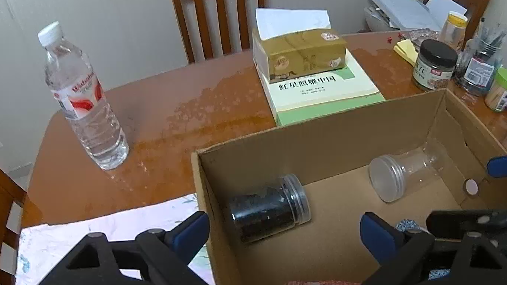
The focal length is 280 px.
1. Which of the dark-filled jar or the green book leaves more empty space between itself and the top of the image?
the dark-filled jar
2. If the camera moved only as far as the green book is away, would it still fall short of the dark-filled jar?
no
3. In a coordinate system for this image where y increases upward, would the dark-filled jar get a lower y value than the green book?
yes
